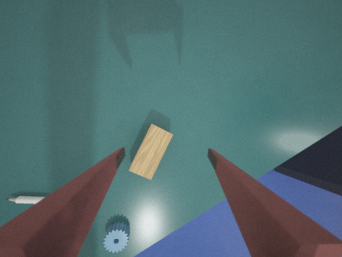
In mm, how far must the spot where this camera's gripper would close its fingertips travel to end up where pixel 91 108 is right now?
207

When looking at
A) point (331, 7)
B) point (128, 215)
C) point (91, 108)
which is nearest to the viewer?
point (91, 108)

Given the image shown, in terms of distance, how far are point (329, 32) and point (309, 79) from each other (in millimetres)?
149

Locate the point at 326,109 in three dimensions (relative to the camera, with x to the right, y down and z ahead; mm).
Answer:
(447, -54, 377)

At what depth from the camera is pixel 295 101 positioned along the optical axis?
35.6cm

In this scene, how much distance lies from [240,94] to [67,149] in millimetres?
401

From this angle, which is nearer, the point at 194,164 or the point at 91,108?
the point at 91,108

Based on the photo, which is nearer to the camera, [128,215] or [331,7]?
[128,215]

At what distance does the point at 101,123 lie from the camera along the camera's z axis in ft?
0.879

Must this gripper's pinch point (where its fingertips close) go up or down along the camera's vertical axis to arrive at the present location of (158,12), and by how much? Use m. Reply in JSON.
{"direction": "up", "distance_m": 0.272}

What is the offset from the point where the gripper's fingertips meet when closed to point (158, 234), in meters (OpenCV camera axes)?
(-0.023, 0.215, 0.157)

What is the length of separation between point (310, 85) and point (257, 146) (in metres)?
0.231

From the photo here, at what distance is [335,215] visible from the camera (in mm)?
1264

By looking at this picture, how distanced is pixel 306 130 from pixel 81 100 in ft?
1.864

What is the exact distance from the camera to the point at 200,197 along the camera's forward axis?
0.315 m

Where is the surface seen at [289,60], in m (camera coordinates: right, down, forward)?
(0.312, -0.180, 0.347)

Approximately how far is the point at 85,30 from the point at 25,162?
27.6 cm

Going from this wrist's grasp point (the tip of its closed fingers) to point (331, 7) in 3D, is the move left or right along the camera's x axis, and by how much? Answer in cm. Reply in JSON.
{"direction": "right", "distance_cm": 45.0}

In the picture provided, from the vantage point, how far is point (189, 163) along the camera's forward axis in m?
0.306

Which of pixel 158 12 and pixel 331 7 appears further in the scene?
pixel 331 7

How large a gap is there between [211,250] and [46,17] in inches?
59.18

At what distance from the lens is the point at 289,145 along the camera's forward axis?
0.358 meters

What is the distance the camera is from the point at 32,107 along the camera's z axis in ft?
0.803

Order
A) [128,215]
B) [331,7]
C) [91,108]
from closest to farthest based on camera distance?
[91,108] → [128,215] → [331,7]

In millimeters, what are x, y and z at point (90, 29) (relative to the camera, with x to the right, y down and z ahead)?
(-159, -193, 257)

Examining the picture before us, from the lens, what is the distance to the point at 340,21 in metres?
0.374

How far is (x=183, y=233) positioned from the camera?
0.979 m
